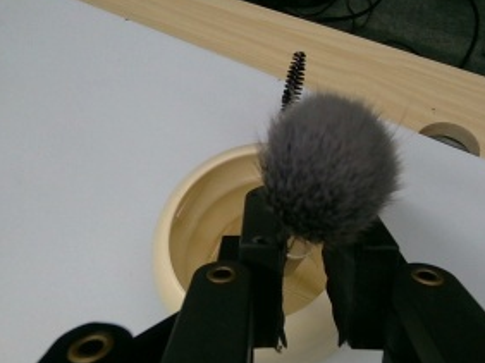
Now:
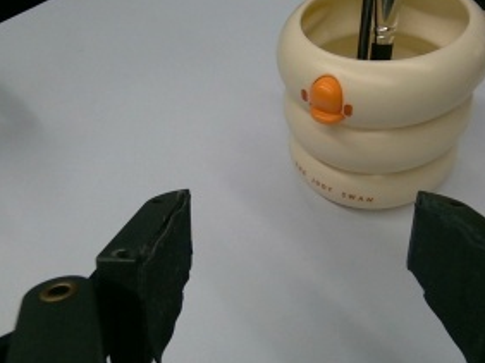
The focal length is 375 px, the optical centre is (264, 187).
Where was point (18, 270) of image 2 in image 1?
out of view
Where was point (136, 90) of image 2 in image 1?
[31, 205]
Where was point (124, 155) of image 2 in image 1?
[28, 305]
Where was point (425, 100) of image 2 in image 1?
[310, 341]
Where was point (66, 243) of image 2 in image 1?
out of view
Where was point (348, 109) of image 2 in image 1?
hidden
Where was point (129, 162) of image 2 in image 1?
[35, 315]
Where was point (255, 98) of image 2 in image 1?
hidden
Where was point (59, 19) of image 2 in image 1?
out of view
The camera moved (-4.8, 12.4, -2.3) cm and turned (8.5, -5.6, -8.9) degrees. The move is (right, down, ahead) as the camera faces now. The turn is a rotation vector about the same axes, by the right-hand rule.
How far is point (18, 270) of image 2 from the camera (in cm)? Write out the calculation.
Same point in image 1: out of view, so can't triangulate
Estimated depth ≈ 24.0 cm
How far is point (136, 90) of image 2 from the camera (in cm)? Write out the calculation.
Same point in image 1: (31, 205)
Lens distortion: small
With the camera's turn undone = (31, 205) rotated by (-8.5, 5.6, 8.9) degrees = (73, 227)
Shift in y = 227 - 90 = 137 px
Pixels from centre = 227 - 187 = 40 px
Depth = (focal length * move down - pixels from centre * move ahead) / shift = (375 * 12.4 - 40 * (-2.3)) / 137 = (4650 - (-92)) / 137 = 4742 / 137 = 34.6 cm
